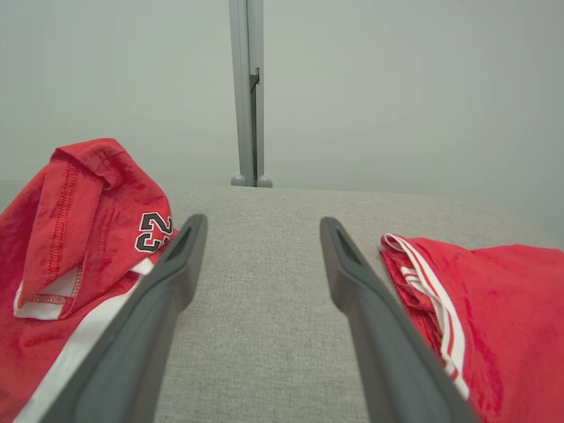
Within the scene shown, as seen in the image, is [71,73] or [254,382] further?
[71,73]

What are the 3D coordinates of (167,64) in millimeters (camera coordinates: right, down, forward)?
(-255, -329, 619)

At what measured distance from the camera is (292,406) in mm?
186

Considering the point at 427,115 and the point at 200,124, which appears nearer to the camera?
the point at 427,115

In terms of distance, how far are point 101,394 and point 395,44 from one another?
679 mm

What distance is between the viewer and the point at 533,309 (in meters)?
0.23

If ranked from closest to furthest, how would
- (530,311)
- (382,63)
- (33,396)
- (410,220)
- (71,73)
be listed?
(33,396) < (530,311) < (410,220) < (382,63) < (71,73)

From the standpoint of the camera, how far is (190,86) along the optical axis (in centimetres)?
64.0

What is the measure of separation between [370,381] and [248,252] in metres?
0.24

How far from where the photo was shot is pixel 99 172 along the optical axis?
20.4cm

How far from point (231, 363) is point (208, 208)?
220 millimetres

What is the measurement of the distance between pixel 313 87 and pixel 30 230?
22.61 inches

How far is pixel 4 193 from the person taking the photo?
42.4cm

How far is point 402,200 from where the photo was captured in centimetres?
43.3

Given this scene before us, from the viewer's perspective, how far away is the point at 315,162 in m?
0.71

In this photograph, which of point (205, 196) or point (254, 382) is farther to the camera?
point (205, 196)

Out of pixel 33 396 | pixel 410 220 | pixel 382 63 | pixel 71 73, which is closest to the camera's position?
pixel 33 396

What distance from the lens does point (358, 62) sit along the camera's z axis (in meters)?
0.59

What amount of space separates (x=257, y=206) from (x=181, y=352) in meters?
0.22

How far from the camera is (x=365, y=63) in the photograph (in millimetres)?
588

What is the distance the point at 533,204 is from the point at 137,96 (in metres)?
1.00

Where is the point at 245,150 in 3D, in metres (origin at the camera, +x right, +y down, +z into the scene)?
(-0.091, -0.154, 0.718)

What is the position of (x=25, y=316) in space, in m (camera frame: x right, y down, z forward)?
(-0.162, 0.067, 0.169)
